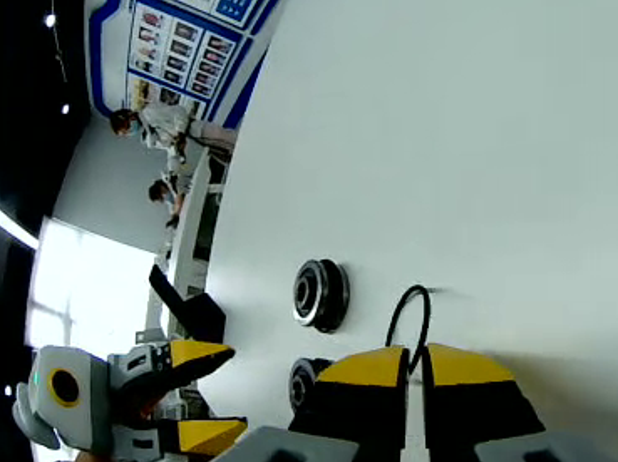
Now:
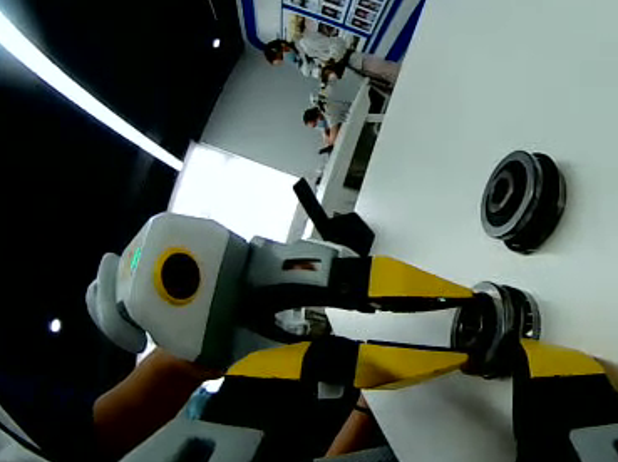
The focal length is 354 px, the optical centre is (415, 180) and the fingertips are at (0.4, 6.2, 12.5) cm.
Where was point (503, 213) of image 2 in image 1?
[305, 307]
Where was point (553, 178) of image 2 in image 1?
[337, 279]
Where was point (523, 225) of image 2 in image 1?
[319, 316]
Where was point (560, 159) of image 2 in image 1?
[343, 262]
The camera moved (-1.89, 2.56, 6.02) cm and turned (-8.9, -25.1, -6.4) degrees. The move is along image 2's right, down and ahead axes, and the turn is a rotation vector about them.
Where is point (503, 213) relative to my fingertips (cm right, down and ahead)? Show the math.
Match in image 1: (305, 307)
Lens distortion: too large to triangulate
Estimated depth ~ 14.9 cm
Right of the camera = (x - centre x) * depth / focal length = (503 - 415) * 14.9 / 354 = 3.7 cm
Down from the camera = (y - centre y) * depth / focal length = (213 - 180) * 14.9 / 354 = 1.4 cm
Offset = (right, down, depth) - fingertips = (3.7, 1.4, 14.9) - (0.4, 6.2, 12.5) = (3.3, -4.8, 2.4) cm
Is that point where the fingertips would close? no
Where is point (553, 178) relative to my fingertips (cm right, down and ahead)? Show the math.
Match in image 1: (337, 279)
Lens distortion: too large to triangulate
Estimated depth ~ 13.9 cm
Right of the camera ~ 5.7 cm
Down from the camera ~ -0.1 cm
Offset = (right, down, depth) - fingertips = (5.7, -0.1, 13.9) - (0.4, 6.2, 12.5) = (5.3, -6.3, 1.4) cm
Is that point where the fingertips would close? no
